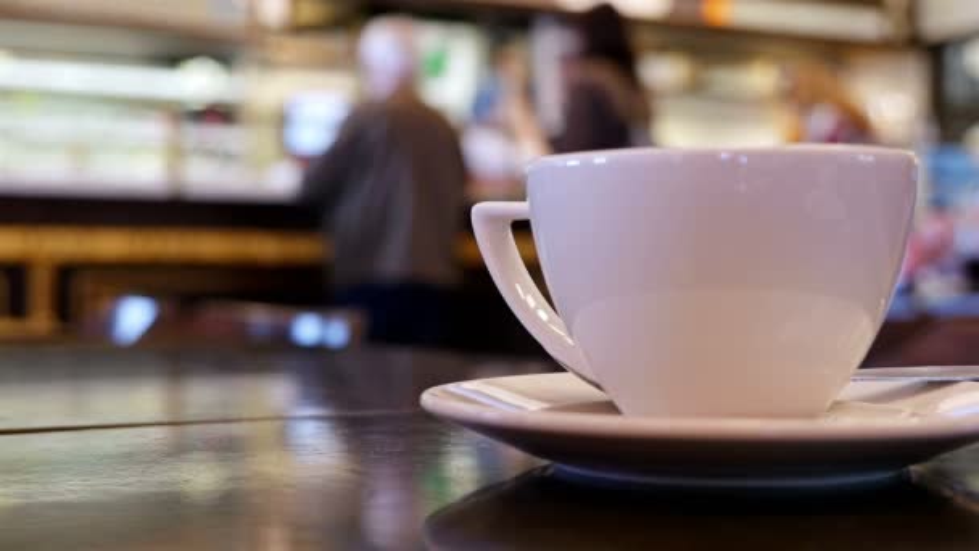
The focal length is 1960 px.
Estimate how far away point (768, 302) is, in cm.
46.7
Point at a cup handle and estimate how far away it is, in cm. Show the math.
Location: (524, 284)
Opposite edges: (480, 203), (598, 387)
Apparent size = √((598 - 480)² + (387 - 203)²) = 219 px
Actual size ≈ 5.5 cm
Distance from the camera = focal length × actual size / apparent size = 1960 × 5.5 / 219 = 49.2 cm
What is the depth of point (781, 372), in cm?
47.1
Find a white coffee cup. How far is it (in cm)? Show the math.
Location: (707, 271)
Opposite edges: (491, 274), (900, 261)
Apparent size = √((900 - 491)² + (274 - 261)²) = 409 px
Actual size ≈ 9.8 cm
Distance from the camera = focal length × actual size / apparent size = 1960 × 9.8 / 409 = 47.0 cm
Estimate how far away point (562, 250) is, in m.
0.476
